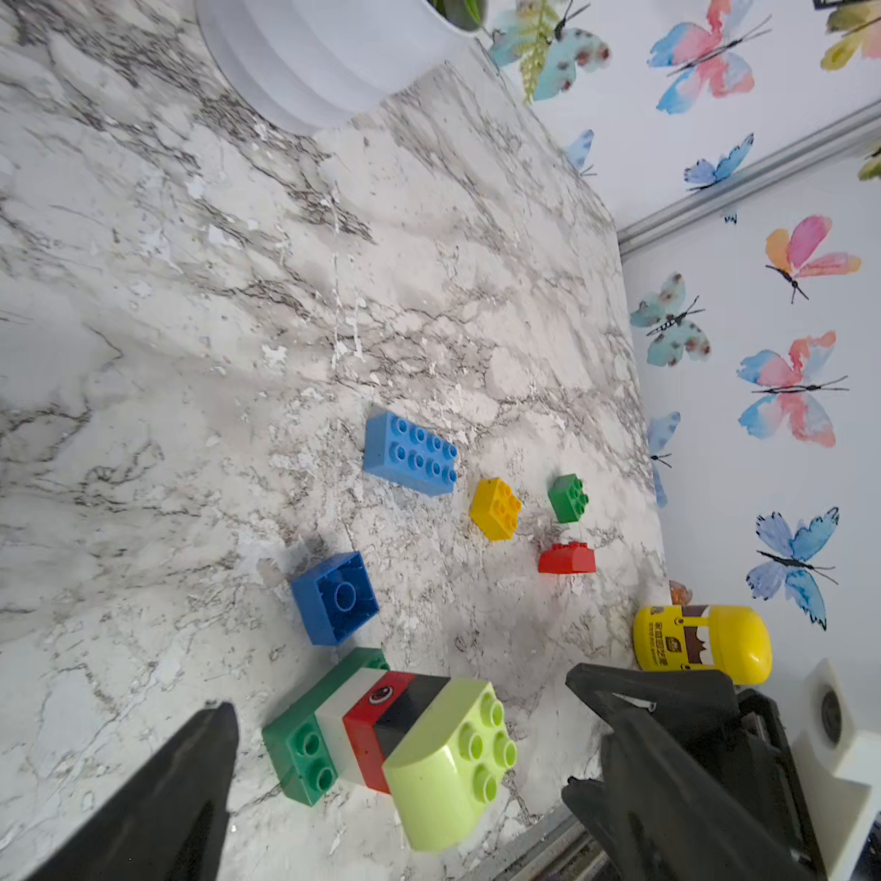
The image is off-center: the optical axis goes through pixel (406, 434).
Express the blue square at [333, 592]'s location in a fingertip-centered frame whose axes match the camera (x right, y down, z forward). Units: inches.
-1.6, 0.6, 5.6
